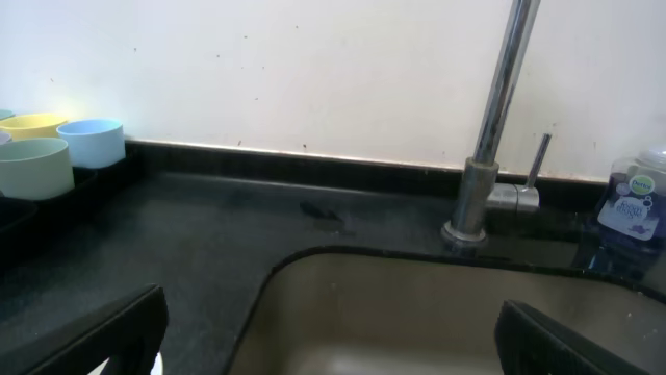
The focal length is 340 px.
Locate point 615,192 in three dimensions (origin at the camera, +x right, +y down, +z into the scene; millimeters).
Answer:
(346, 2, 412)

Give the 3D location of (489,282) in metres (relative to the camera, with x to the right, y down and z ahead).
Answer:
(0.177, 0.103, 0.381)

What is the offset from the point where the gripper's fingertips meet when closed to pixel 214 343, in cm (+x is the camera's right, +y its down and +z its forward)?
(-9.5, 8.8, 17.6)

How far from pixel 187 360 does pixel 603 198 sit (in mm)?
506

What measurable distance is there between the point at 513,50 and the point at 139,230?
0.457m

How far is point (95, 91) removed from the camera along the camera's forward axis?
50.9 cm

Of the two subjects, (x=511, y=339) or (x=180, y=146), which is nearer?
(x=511, y=339)

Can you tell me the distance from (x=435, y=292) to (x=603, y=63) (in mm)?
354

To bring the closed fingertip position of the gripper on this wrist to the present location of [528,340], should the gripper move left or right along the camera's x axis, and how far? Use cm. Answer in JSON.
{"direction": "right", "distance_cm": 4.8}

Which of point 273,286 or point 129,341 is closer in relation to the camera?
point 129,341

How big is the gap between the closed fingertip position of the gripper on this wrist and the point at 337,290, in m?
0.300

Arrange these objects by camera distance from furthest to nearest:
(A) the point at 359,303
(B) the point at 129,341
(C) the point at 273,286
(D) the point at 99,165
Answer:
(D) the point at 99,165 > (A) the point at 359,303 > (C) the point at 273,286 > (B) the point at 129,341

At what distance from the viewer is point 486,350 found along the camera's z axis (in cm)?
37.6

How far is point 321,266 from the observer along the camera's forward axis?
0.385m

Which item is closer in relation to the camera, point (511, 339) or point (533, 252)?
point (511, 339)

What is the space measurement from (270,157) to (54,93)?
34.7cm

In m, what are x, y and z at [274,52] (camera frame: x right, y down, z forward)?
(-0.078, -0.187, 0.459)

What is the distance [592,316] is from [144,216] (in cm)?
54.3

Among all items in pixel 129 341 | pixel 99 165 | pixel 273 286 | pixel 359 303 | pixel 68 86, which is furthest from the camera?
pixel 68 86

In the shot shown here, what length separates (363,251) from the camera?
390 mm

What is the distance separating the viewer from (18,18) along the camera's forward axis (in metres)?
0.475

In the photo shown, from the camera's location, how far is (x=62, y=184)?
40.0 cm

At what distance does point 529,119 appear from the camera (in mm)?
460

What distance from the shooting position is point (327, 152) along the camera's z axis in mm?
513

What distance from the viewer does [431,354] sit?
14.56 inches

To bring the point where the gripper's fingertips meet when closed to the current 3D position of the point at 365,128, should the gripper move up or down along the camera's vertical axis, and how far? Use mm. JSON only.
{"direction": "up", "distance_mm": 124}

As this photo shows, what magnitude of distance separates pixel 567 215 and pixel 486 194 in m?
0.187
